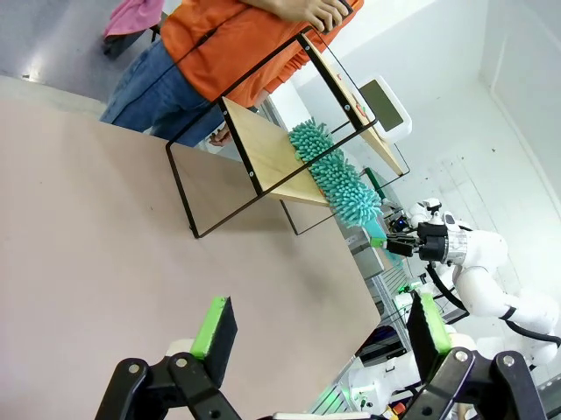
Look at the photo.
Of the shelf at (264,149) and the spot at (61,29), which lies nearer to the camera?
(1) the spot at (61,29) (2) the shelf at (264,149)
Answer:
(2)
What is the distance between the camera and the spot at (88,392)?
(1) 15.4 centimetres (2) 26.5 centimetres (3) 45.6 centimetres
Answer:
(2)
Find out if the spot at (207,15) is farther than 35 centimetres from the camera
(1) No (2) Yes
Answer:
(2)
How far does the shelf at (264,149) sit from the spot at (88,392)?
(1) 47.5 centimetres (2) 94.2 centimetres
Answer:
(1)
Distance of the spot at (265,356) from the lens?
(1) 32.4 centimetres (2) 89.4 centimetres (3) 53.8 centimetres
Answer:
(3)
